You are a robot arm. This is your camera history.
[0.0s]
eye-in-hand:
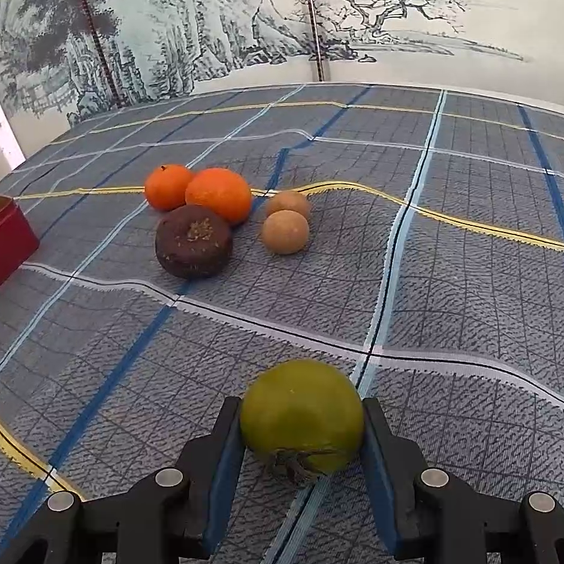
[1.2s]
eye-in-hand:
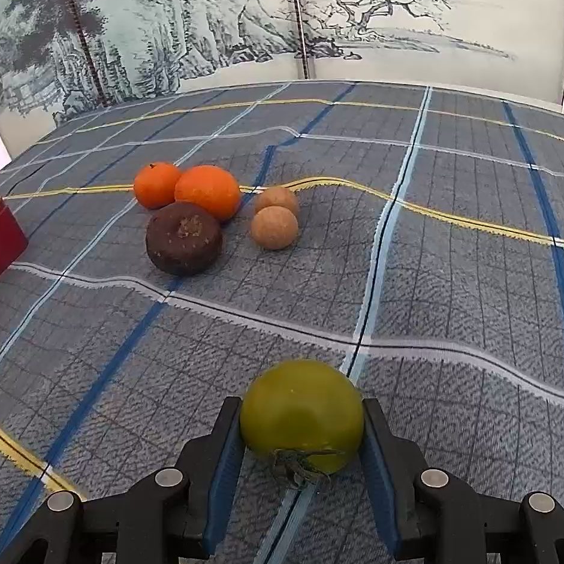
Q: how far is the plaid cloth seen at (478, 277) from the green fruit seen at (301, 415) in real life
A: 0.124 metres
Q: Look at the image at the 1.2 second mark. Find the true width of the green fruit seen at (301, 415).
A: 0.038 metres
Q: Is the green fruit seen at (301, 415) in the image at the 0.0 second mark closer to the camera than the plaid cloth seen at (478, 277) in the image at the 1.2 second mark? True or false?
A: true
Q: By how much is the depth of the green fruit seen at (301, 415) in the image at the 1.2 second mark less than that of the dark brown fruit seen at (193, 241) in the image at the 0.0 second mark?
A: 0.085 metres
